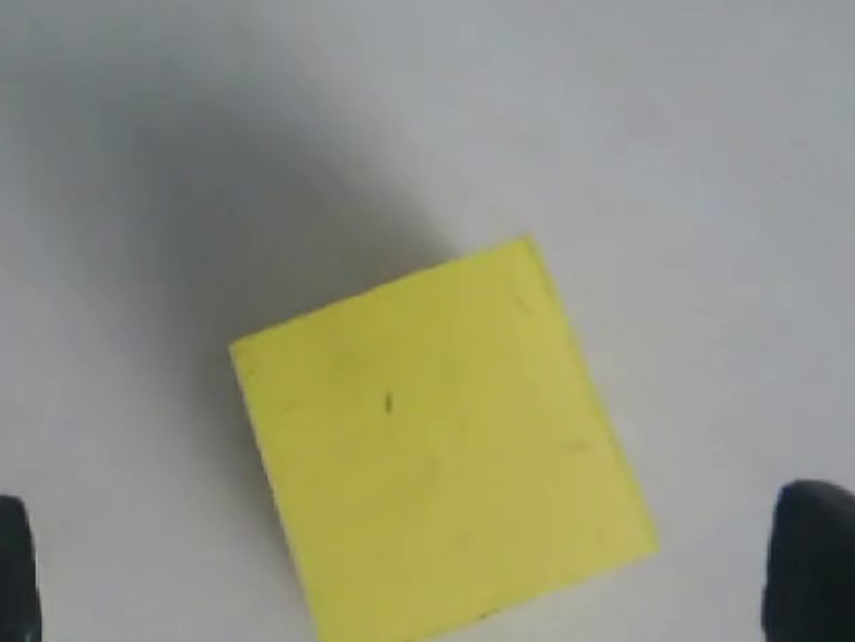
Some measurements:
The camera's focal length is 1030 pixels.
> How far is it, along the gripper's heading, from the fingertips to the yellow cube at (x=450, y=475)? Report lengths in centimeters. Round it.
Looks like 6 cm.
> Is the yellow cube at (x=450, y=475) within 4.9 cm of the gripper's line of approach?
Yep
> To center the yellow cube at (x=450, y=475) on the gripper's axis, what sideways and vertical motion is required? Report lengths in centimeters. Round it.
It's 1 cm to the right and 2 cm down.
